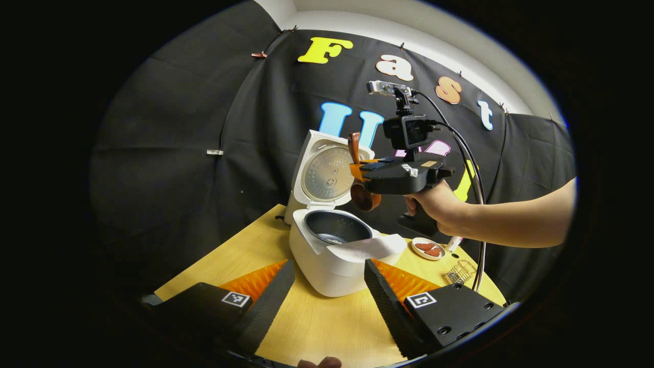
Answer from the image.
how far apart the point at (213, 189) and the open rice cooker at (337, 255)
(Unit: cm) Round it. around 83 cm
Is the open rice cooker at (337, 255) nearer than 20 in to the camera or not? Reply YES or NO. YES
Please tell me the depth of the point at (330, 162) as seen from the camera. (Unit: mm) around 463 mm
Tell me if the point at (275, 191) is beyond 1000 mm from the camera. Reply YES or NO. NO
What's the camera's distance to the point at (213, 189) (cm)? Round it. around 76 cm
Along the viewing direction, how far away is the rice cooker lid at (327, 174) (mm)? around 482 mm
